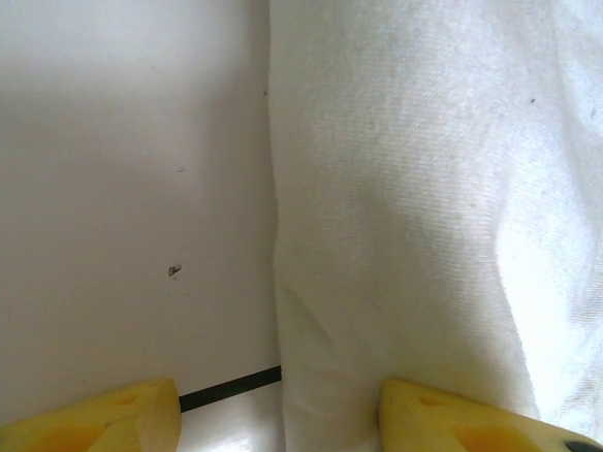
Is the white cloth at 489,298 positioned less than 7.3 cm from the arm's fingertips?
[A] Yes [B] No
A
